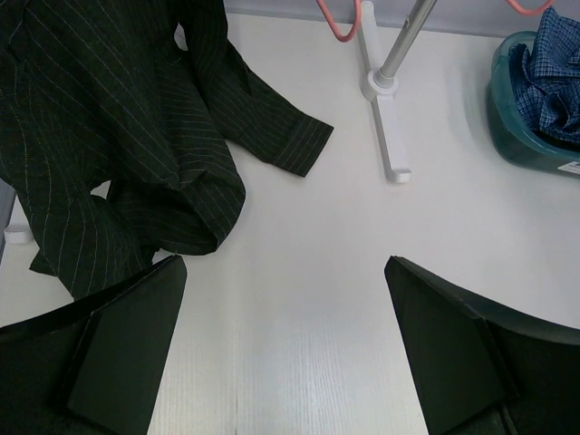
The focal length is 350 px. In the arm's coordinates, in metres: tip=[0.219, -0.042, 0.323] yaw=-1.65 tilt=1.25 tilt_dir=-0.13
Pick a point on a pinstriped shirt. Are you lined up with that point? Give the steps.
Pinstriped shirt: at (103, 100)
Going straight down, the gripper lands at: (250, 329)
Offset right in the picture ≈ -0.128 m
Offset up in the picture ≈ 0.142 m
Picture right, in the arm's axes = (cos(yaw), sin(yaw)) = (cos(-1.65), sin(-1.65)) = (-0.079, -0.997)
Picture up, in the arm's axes = (-sin(yaw), cos(yaw)) = (0.997, -0.079)
Move = offset right · picture right + offset up · picture up = -0.128 · (-0.079, -0.997) + 0.142 · (0.997, -0.079) = (0.152, 0.116) m
Target = tip + move = (0.219, -0.042) + (0.152, 0.116) = (0.371, 0.074) m
Length of the move = √(0.152² + 0.116²) = 0.191 m
Lined up (within 0.02 m)? 0.191 ≥ 0.02, so no
